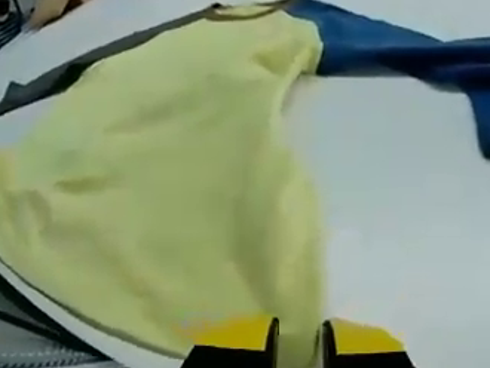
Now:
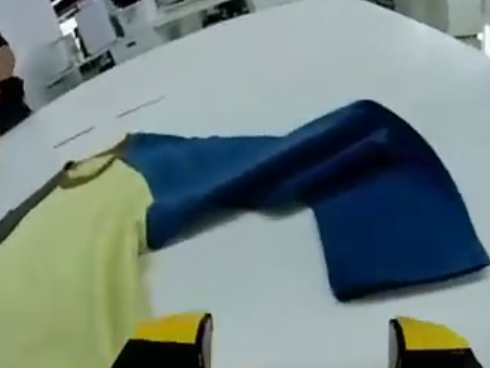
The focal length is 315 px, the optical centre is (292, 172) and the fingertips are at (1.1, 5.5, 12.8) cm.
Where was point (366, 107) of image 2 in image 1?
out of view
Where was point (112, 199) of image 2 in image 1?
[272, 35]
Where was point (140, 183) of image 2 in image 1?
[308, 28]
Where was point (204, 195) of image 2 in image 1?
[375, 50]
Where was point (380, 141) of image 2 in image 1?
out of view
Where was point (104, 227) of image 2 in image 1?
[261, 53]
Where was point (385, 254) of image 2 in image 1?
out of view
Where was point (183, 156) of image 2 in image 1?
[352, 23]
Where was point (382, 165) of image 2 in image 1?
out of view
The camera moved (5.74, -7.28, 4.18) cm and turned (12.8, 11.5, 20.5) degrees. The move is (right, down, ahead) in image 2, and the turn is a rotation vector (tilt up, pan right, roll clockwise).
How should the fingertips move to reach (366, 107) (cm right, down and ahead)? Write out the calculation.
Match in image 1: out of view, so can't triangulate
Depth by eye ~ 23.5 cm
Right of the camera ~ 5.6 cm
Down from the camera ~ -5.0 cm
From the fingertips = (right, down, depth) - fingertips = (5.6, -5.0, 23.5) - (1.1, 5.5, 12.8) = (4.5, -10.5, 10.7) cm
Between the fingers? no
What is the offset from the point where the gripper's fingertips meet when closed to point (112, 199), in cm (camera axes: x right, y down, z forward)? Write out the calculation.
Match in image 1: (272, 35)
Lens distortion: too large to triangulate
Depth by eye ~ 27.4 cm
Right of the camera ~ -17.8 cm
Down from the camera ~ 2.7 cm
From the fingertips = (right, down, depth) - fingertips = (-17.8, 2.7, 27.4) - (1.1, 5.5, 12.8) = (-18.9, -2.8, 14.6) cm
Between the fingers? no
